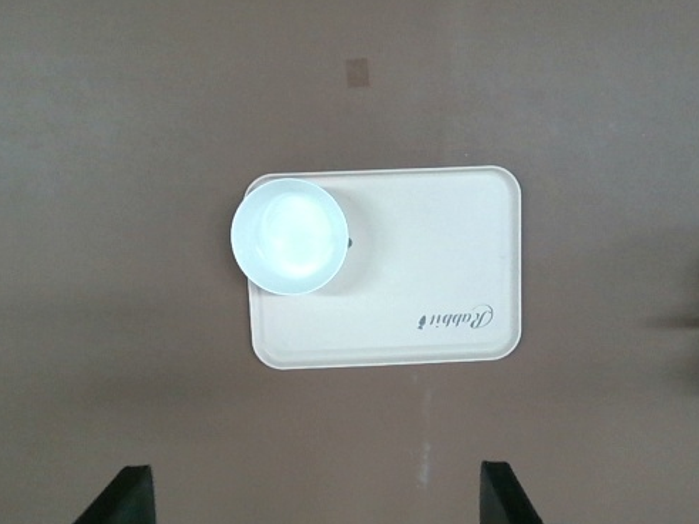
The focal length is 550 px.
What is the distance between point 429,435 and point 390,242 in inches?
9.09

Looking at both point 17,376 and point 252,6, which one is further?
point 17,376

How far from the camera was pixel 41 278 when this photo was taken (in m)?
0.62

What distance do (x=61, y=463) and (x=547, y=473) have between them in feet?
1.88

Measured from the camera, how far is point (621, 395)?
64.3 centimetres

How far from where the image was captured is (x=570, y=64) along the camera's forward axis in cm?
59.9

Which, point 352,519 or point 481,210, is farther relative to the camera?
point 352,519

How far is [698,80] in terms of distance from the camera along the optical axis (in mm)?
603

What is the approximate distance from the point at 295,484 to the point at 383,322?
22.1 cm

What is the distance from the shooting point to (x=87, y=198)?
0.61m

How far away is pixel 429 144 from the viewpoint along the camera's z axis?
23.88 inches

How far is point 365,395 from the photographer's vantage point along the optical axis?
638 millimetres

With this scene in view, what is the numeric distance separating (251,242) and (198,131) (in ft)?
0.45

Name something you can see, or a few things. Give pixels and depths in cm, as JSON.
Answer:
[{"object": "bowl", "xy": [289, 235], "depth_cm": 59.7}, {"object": "tray", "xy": [450, 275], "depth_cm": 62.2}]

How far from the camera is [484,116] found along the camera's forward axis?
603mm

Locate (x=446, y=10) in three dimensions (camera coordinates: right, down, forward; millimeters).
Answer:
(104, -270, 590)

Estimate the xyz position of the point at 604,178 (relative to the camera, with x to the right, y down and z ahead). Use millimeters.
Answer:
(286, -93, 614)

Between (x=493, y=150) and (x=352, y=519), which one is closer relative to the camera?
(x=493, y=150)
